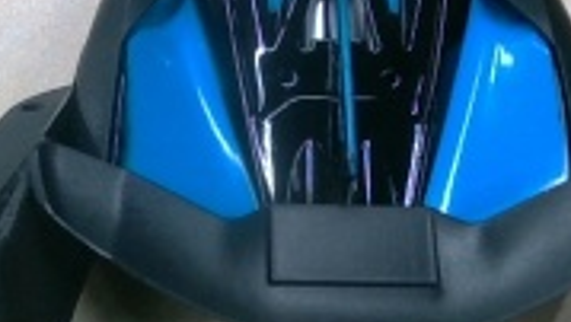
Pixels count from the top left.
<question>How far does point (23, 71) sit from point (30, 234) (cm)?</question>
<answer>5.6 cm</answer>
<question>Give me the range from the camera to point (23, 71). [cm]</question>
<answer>11.7 cm</answer>
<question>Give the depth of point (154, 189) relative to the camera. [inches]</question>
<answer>2.6 in</answer>
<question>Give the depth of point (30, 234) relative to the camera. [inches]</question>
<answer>2.7 in</answer>
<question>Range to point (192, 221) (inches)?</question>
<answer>2.6 in</answer>
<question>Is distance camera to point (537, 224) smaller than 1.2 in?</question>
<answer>No</answer>
